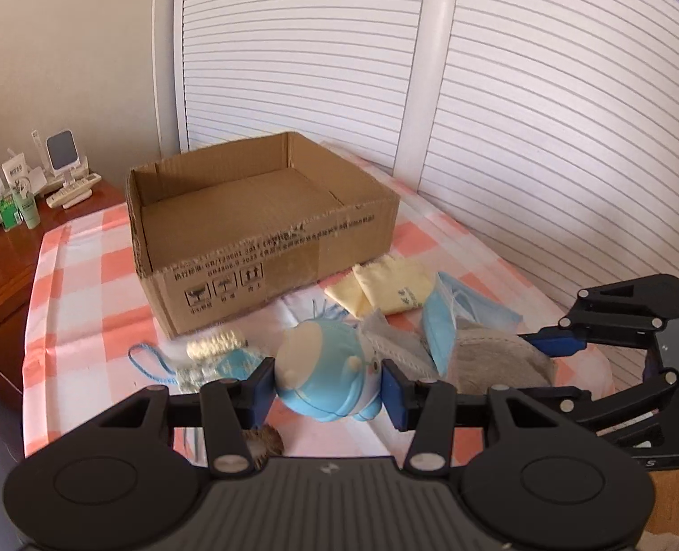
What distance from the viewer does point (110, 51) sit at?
593 mm

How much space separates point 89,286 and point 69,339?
0.253 feet

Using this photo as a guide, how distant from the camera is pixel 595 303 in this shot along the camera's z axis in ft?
0.54

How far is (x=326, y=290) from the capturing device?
33.0cm

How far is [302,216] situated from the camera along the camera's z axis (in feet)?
1.31

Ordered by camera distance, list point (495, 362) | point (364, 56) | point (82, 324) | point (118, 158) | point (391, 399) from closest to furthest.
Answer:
point (391, 399)
point (495, 362)
point (82, 324)
point (364, 56)
point (118, 158)

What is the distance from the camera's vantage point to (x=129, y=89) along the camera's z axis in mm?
713

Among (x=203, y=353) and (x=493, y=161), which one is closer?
(x=203, y=353)

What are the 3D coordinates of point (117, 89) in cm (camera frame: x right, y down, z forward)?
(-62.2, -54.0, 68.2)

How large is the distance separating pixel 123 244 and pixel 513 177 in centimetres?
55.5

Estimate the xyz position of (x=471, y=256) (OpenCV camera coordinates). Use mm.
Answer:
(166, -25, 397)

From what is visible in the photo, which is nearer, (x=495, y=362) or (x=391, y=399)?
(x=391, y=399)

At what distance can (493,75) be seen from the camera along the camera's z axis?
0.38m

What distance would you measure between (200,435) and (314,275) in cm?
18.2

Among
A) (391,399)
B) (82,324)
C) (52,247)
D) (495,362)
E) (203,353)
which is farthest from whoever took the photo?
(52,247)

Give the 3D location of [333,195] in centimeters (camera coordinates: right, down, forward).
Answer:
(-0.8, -10.7, 43.8)

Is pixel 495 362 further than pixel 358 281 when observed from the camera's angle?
No

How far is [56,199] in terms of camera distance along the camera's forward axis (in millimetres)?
487

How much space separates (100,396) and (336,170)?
36.5 centimetres

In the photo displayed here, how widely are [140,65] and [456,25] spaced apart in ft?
2.79

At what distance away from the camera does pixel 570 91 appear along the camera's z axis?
32.1 centimetres

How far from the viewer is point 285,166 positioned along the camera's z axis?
1.670 ft

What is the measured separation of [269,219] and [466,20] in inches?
15.96
